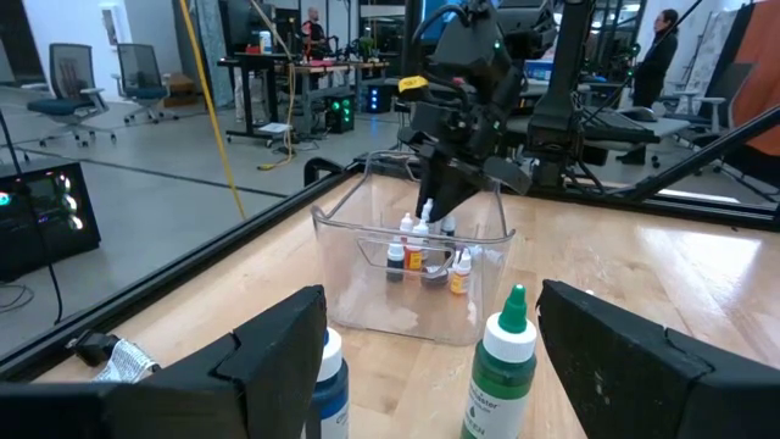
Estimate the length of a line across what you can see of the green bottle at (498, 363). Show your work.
True size ≈ 3.2 cm
Endpoints: (475, 359), (533, 369)
Apparent size = √((533 − 475)² + (369 − 359)²) = 59 px
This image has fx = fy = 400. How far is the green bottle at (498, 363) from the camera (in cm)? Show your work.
Distance from the camera = focal length × true size ÷ apparent size = 400 × 3.2 ÷ 59 = 21.7 cm
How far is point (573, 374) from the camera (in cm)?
8.8
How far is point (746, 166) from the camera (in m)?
2.828
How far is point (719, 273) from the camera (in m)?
0.488
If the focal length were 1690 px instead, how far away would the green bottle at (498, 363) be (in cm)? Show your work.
Distance from the camera = focal length × true size ÷ apparent size = 1690 × 3.2 ÷ 59 = 91.7 cm
